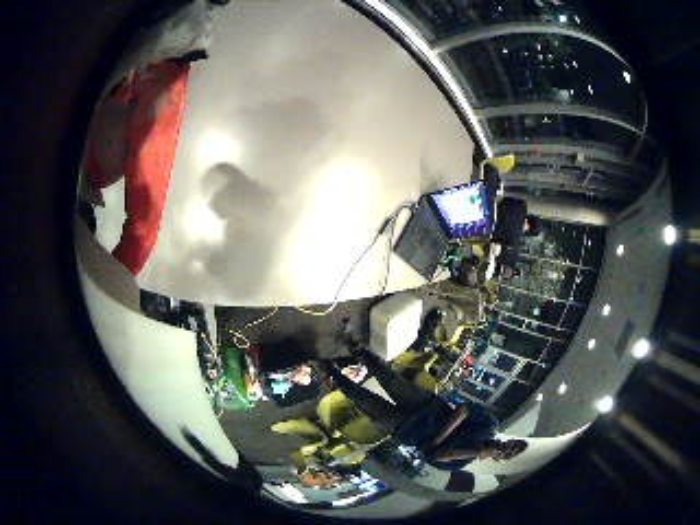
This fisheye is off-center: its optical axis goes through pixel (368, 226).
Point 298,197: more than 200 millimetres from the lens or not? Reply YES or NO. YES
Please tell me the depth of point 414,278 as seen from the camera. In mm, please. 686 millimetres
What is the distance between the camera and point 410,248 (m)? 0.598 metres
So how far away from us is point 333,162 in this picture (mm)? 376 millimetres
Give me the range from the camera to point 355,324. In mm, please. 1381 millimetres
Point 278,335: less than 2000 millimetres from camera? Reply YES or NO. YES
